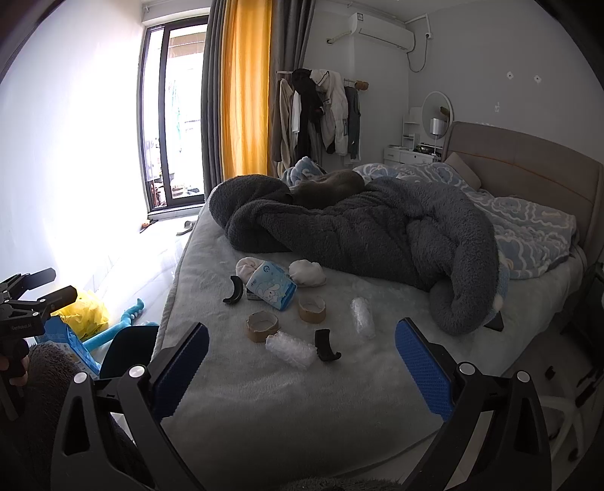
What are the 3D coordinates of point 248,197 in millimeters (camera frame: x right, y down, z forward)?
(-138, -149, 581)

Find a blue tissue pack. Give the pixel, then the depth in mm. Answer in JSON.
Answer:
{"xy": [273, 290], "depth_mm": 382}

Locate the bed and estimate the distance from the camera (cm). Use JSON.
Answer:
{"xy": [264, 397], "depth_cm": 22.8}

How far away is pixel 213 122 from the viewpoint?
5.615 feet

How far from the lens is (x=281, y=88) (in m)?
1.57

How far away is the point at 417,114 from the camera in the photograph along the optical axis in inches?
80.99

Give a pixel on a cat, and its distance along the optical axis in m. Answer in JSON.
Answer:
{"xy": [328, 187], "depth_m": 0.645}

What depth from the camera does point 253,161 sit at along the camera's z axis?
6.634ft

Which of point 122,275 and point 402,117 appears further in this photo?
point 402,117

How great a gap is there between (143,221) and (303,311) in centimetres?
235.3

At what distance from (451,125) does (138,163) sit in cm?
315.3

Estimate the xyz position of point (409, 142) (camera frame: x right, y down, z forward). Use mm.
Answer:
(1260, -1308, 2270)

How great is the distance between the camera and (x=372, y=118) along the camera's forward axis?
2.18 m

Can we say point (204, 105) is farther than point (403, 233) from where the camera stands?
Yes

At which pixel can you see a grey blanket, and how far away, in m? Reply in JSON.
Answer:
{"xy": [359, 230], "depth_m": 0.503}

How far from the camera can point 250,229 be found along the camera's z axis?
54.3 centimetres

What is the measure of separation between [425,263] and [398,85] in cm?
276.5

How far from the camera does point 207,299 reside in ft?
1.26

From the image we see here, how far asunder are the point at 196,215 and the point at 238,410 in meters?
2.23

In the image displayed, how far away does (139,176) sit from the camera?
6.219ft
